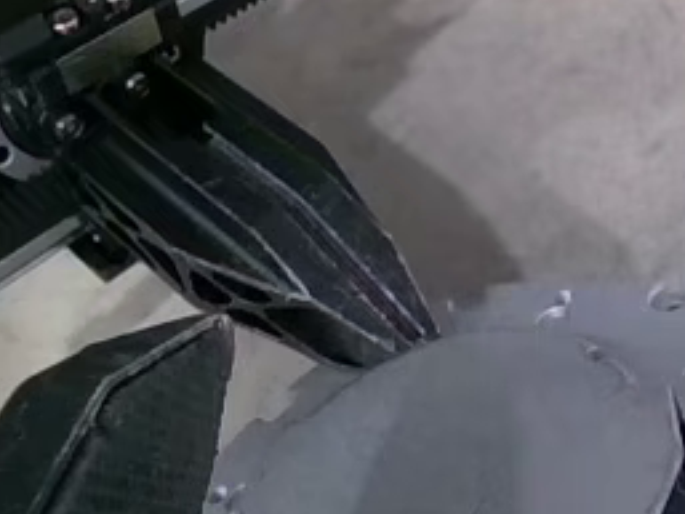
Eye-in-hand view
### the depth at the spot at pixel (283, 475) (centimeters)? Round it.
13

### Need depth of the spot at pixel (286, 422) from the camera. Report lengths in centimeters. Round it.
14

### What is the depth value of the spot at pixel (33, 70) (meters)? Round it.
0.17

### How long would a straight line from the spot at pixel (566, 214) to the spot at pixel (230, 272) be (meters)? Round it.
0.07

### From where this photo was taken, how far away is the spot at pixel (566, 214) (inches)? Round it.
8

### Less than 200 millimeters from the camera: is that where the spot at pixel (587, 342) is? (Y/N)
Y

